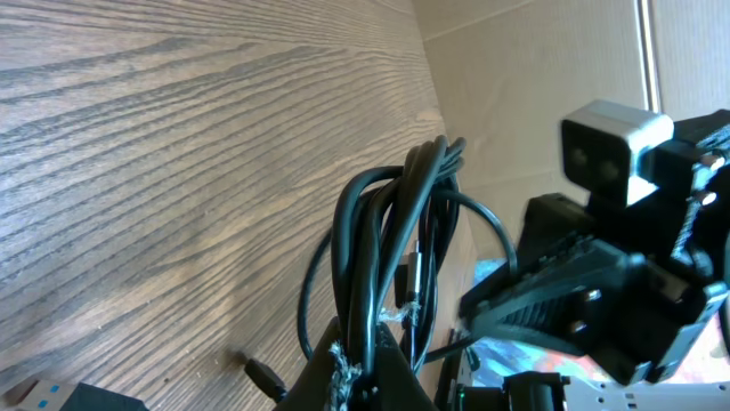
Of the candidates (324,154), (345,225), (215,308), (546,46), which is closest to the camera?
(345,225)

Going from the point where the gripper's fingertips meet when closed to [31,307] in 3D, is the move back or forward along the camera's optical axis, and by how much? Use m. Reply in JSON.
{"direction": "forward", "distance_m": 0.047}

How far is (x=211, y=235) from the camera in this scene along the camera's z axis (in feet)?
0.740

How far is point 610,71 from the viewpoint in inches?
30.89

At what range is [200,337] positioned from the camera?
20.6 centimetres

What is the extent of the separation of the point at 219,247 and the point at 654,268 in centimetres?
23.8

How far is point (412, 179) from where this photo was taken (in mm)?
95

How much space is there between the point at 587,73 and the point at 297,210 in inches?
30.83

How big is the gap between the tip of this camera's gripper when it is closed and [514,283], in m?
0.116

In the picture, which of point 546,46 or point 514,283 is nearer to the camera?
point 514,283

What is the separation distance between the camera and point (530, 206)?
227 millimetres

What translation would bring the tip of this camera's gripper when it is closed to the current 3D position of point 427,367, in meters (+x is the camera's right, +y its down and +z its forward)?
(0.087, 0.193, 0.426)

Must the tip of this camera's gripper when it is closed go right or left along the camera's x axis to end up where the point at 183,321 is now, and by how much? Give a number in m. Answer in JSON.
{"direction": "left", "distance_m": 0.098}

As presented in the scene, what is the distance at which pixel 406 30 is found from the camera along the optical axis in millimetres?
768

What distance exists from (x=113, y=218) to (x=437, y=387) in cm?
49.8

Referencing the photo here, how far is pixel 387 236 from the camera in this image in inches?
3.38

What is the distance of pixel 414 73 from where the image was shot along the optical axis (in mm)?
758

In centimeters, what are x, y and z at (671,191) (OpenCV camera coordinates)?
(13.9, -0.7, 16.7)

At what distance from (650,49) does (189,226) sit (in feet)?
3.059

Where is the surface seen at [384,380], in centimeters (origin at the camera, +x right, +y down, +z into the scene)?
(0.3, 2.9, 6.2)

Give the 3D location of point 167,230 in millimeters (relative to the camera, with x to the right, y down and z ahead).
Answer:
(-108, 13, 199)

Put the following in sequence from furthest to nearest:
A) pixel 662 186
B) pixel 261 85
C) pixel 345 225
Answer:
1. pixel 261 85
2. pixel 662 186
3. pixel 345 225

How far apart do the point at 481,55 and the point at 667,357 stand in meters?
0.805

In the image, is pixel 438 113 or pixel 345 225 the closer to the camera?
pixel 345 225

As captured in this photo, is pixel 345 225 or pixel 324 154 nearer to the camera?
pixel 345 225

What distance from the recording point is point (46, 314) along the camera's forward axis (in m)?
0.146

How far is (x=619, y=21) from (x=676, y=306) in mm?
808
